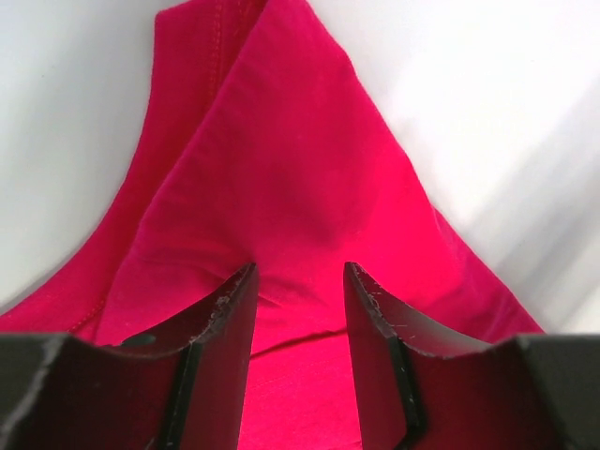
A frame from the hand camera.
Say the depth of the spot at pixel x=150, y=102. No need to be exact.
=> It's about 5 inches away.
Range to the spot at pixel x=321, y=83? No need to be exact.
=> It's about 5 inches away.
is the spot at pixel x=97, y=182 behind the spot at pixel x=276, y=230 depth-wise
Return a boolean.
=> false
